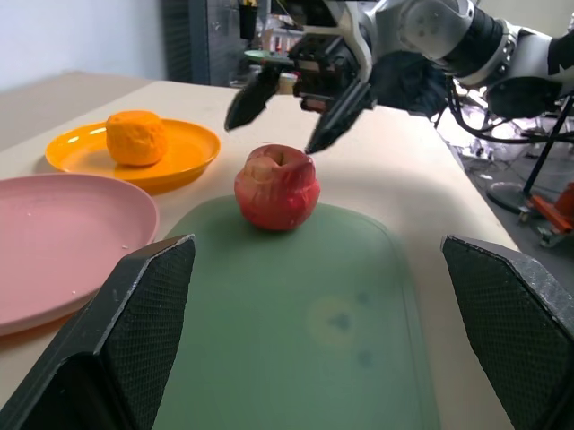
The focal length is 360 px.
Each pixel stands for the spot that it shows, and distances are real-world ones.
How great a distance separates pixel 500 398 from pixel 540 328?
0.069ft

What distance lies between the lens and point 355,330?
9.32 inches

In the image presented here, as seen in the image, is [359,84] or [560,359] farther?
[359,84]

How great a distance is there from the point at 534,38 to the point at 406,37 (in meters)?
0.124

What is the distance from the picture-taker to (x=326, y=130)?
0.259 m

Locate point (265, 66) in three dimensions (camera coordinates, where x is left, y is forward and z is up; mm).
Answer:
(21, 315, 135)

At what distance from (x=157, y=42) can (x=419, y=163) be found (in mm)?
929

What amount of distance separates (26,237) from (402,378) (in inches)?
11.77

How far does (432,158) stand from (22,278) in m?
0.512

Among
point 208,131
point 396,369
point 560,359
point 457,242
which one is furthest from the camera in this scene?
point 208,131

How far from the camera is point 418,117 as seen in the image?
0.722m

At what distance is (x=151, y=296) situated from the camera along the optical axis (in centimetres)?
7.2

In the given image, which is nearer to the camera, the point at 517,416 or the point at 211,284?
the point at 517,416

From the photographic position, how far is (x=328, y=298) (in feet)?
0.850

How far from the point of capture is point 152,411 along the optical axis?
68mm

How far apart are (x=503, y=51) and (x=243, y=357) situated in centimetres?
34.9

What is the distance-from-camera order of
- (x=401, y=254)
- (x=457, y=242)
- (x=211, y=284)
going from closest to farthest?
(x=457, y=242) < (x=211, y=284) < (x=401, y=254)

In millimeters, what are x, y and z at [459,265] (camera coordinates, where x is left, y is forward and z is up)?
(-43, 88, -12)

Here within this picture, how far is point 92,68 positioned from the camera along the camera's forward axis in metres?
0.825

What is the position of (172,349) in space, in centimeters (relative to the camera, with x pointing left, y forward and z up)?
(2.7, 8.1, -3.1)

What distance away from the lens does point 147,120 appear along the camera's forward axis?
38.5cm

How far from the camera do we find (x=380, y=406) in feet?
0.634

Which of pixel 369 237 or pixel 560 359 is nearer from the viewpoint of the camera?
pixel 560 359
